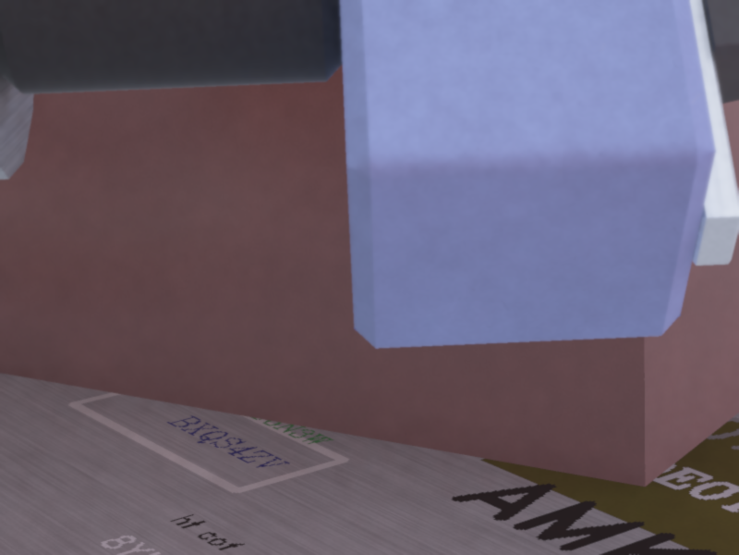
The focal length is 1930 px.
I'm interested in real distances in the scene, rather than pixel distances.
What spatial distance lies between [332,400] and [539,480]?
0.245 feet

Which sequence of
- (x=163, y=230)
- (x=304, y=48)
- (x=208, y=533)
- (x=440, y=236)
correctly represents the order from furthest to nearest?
(x=163, y=230) > (x=208, y=533) > (x=304, y=48) > (x=440, y=236)

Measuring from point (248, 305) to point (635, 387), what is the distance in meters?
0.128

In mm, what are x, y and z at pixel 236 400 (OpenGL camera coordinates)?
(-41, -38, -595)

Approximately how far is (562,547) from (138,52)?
220 mm

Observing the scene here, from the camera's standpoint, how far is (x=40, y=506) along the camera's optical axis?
0.529m

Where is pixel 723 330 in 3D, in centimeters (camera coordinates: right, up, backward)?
(10.3, -1.5, -56.2)

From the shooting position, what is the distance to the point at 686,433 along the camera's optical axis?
0.546 meters

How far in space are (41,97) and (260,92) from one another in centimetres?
8.6

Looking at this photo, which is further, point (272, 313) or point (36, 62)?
point (272, 313)

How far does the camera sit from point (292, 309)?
0.575 m

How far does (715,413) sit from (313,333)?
12.0 cm

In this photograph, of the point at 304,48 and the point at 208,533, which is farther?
the point at 208,533

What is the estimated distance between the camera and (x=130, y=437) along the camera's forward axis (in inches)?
22.84

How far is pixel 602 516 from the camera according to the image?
0.506m

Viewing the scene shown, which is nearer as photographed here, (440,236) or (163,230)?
(440,236)

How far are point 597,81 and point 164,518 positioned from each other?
0.885 feet

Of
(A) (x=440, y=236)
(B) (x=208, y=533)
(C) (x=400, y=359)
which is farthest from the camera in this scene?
(C) (x=400, y=359)

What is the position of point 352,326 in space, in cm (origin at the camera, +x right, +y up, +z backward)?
(-0.5, -1.4, -56.5)

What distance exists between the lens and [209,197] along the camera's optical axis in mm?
582

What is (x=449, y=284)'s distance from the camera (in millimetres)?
297

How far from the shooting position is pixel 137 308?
0.608 metres

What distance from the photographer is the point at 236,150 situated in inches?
22.51
